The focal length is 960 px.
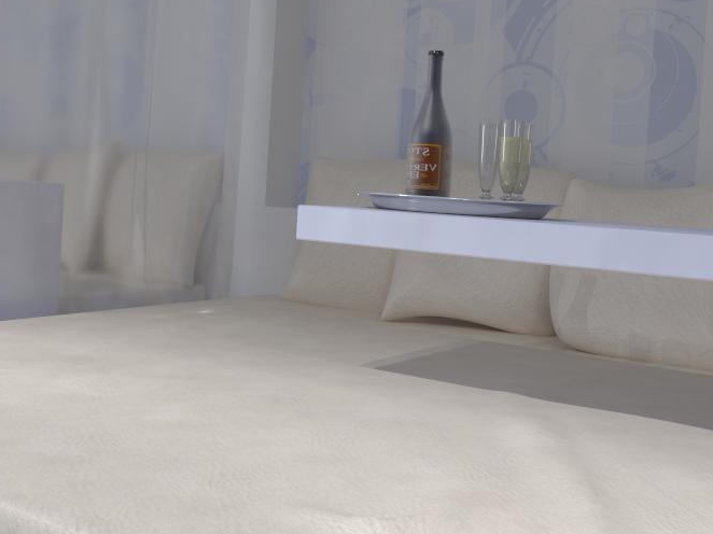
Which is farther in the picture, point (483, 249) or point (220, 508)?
point (483, 249)

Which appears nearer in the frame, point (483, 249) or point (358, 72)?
point (483, 249)

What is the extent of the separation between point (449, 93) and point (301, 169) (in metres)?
0.65

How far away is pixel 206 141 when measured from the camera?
3192 mm

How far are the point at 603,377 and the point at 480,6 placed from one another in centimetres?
146

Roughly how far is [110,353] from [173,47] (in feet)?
4.30

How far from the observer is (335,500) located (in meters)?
1.20

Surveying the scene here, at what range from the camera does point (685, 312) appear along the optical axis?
2387 millimetres

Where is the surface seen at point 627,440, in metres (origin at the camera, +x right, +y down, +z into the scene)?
(0.43, 0.28, 1.58)

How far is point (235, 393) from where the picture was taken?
1.73 metres

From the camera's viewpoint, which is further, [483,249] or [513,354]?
[513,354]

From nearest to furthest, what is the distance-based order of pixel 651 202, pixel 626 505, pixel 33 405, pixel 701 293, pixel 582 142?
1. pixel 626 505
2. pixel 33 405
3. pixel 701 293
4. pixel 651 202
5. pixel 582 142

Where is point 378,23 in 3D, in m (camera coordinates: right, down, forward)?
(0.08, -0.86, 3.33)

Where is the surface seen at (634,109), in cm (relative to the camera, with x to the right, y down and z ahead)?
(83, -47, 288)

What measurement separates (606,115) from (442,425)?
1651 millimetres

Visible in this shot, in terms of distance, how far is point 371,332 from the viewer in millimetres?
2603

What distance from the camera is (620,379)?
2.16 metres

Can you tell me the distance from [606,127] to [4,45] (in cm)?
176

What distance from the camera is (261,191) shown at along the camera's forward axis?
3.38 meters

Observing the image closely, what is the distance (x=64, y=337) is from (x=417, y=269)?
106 cm

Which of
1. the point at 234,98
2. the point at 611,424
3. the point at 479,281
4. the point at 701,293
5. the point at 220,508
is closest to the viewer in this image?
the point at 220,508

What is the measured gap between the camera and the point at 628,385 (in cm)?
209

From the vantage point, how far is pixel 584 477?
1.33 metres
